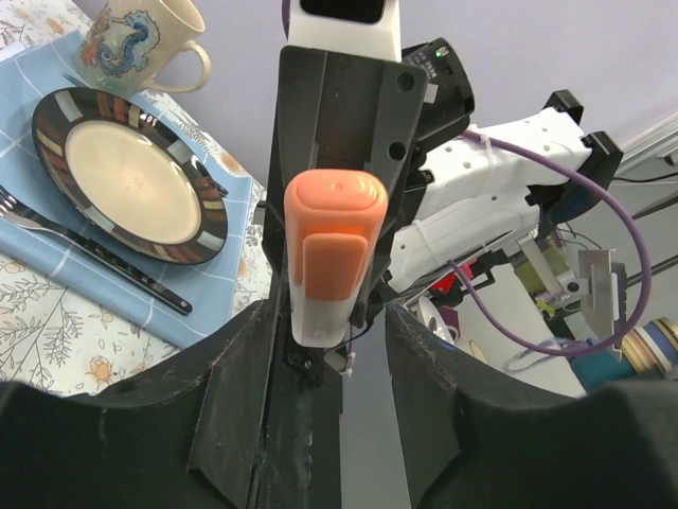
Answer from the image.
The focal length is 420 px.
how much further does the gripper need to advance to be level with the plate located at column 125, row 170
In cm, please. About 27.3 cm, forward only.
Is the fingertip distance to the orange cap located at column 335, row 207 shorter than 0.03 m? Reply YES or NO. NO
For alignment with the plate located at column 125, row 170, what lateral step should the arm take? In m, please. Best guess: 0.221 m to the left.
